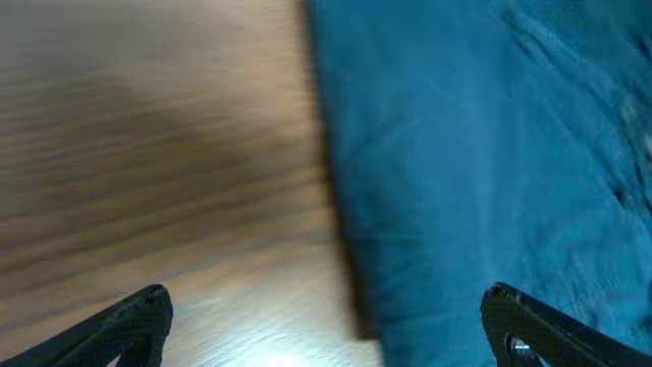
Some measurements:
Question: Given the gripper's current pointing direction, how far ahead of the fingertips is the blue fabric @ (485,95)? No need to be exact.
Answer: 19cm along the approach axis.

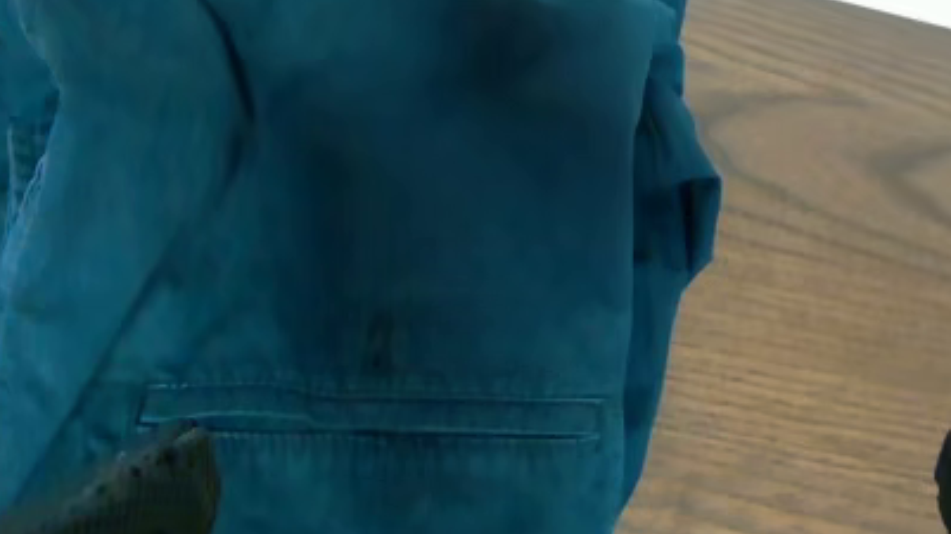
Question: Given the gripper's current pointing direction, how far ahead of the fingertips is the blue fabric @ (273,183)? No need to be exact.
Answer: 16cm along the approach axis.

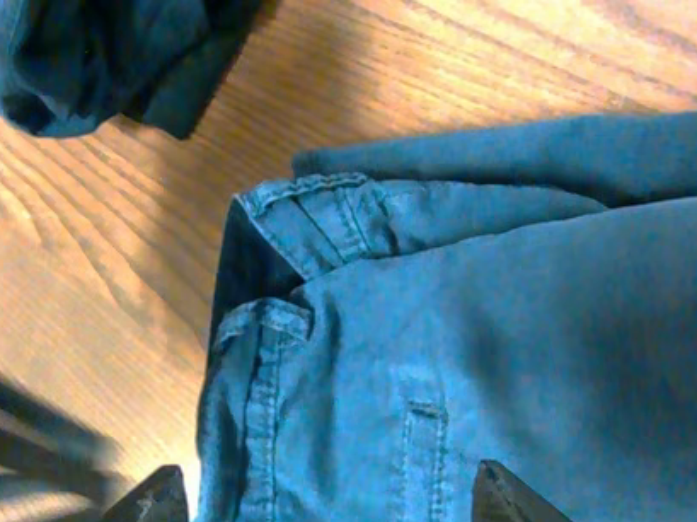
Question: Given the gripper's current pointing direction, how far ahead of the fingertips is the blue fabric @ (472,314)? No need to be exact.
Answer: 11cm along the approach axis.

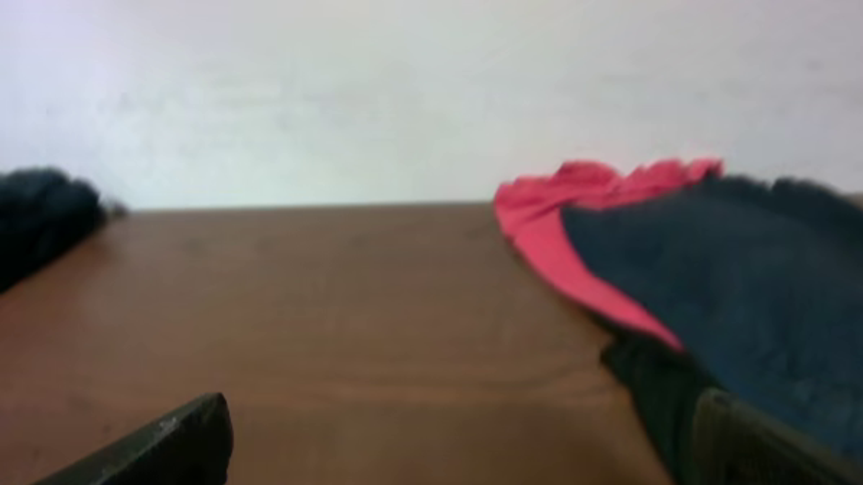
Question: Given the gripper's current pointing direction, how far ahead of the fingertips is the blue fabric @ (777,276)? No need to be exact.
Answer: 25cm along the approach axis.

